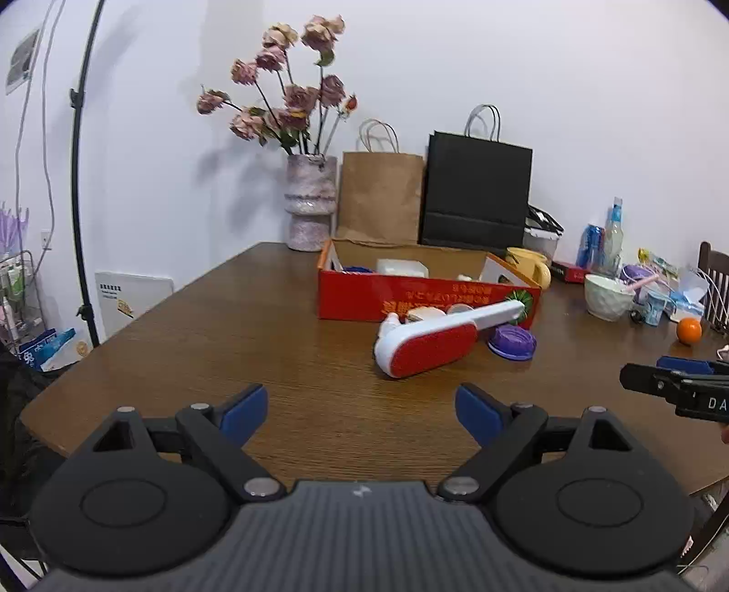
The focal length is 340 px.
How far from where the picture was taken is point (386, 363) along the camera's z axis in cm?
32.4

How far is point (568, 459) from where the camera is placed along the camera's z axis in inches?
2.41

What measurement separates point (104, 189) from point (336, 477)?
128.6cm

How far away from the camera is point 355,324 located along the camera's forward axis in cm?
46.1

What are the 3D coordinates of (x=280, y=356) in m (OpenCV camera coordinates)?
(-0.093, 0.059, 0.371)

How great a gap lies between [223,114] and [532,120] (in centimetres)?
88.0

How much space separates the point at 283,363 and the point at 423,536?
1.078ft

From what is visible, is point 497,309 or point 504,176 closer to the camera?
point 497,309

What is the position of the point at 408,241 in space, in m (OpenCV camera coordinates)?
(0.110, -0.153, 0.823)

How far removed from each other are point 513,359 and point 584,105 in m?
0.851

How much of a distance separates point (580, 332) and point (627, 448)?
0.522 meters

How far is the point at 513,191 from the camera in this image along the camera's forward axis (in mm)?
730

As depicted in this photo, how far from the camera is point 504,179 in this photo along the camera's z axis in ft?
2.376

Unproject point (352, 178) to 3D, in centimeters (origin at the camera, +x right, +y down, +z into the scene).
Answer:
(-2.6, -31.9, 82.7)

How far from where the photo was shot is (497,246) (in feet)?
2.558

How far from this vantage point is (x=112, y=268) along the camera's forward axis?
1036mm

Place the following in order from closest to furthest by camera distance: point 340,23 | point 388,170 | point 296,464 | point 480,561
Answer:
point 480,561
point 296,464
point 340,23
point 388,170

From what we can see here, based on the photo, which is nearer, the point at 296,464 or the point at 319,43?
the point at 296,464

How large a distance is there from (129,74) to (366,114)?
879 mm

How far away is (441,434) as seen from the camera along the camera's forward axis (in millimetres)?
271

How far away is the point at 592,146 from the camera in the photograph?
75.1cm

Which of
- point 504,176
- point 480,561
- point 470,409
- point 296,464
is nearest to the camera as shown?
point 480,561
